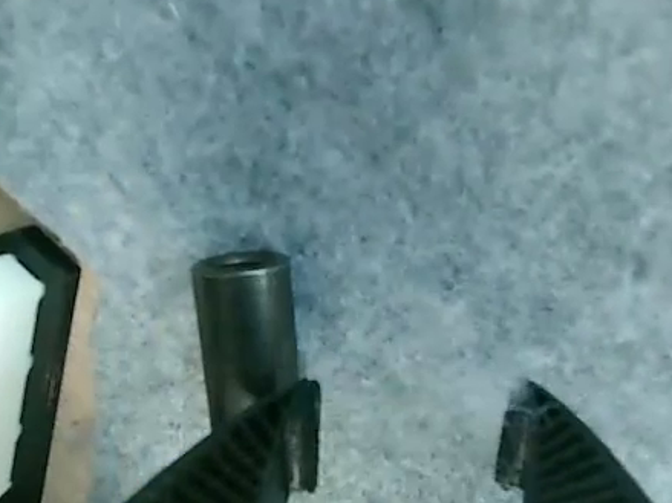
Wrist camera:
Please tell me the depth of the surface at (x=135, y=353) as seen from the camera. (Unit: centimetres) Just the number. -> 14.2
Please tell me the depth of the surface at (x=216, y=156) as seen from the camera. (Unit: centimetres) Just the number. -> 13.0
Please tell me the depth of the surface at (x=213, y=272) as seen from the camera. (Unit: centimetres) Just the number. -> 12.3
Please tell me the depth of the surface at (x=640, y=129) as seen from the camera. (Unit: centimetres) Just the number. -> 11.7
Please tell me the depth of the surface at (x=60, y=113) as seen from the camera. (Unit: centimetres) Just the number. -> 13.3
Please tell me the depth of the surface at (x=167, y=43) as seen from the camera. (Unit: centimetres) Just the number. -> 12.7
